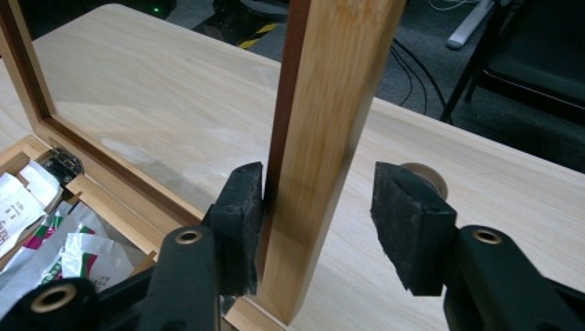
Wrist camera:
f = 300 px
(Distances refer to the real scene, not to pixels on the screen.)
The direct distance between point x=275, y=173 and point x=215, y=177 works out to 20.4 cm.
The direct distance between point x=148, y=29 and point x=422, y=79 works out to 116.9 cm.
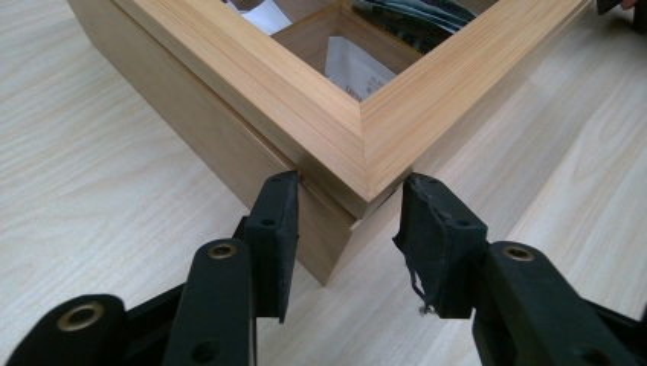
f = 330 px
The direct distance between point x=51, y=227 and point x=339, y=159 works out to 16.2 cm.
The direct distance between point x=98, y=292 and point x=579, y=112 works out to 32.0 cm.
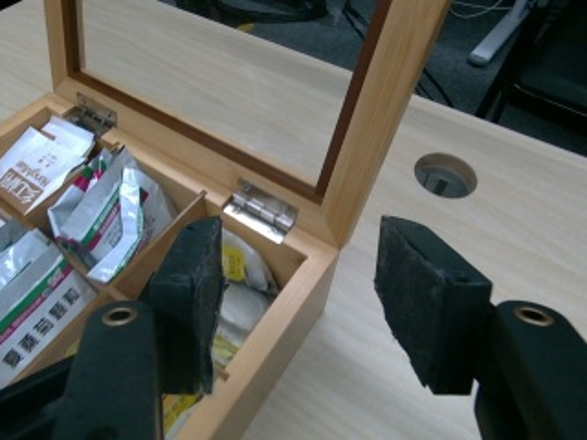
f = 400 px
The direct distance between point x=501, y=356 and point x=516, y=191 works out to 30.5 cm.
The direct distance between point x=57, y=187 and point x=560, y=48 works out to 95.8 cm.
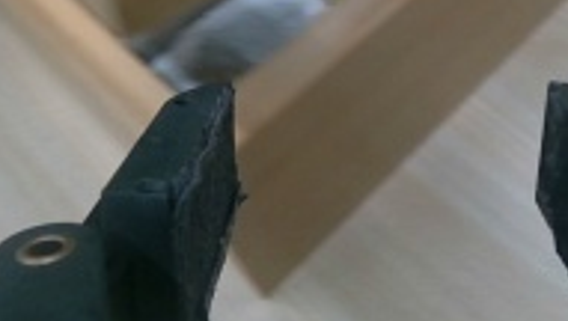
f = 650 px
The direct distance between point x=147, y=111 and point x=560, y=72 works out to 14.4 cm.
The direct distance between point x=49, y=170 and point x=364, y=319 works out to 11.8 cm.
